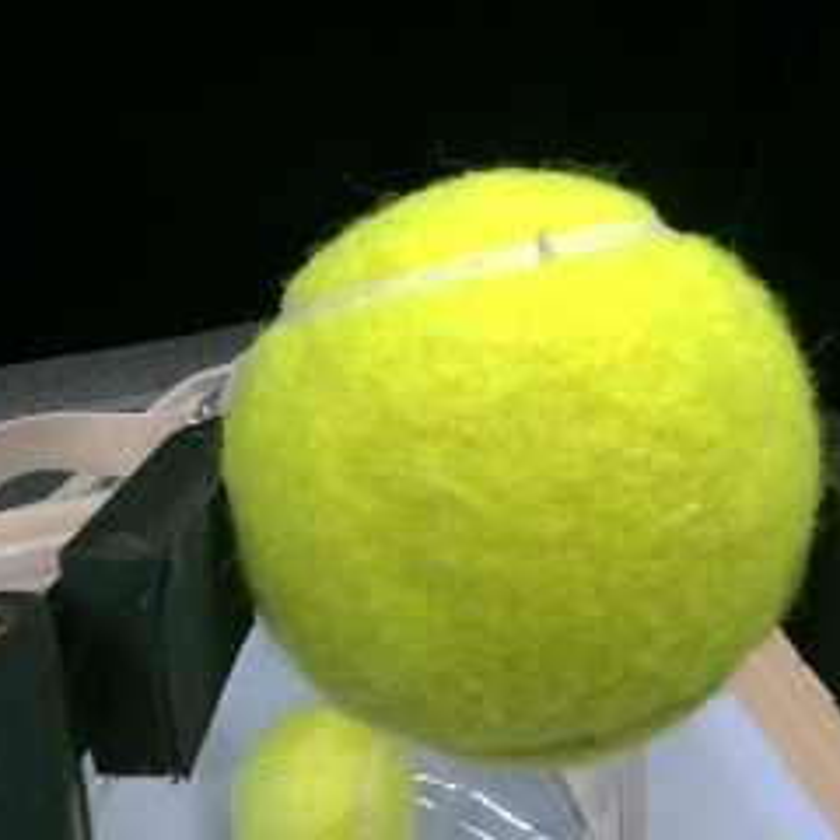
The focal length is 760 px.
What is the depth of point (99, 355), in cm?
129.2
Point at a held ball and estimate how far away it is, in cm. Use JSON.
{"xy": [523, 467], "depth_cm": 6.3}
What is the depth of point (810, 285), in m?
1.411
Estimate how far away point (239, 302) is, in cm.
124.7
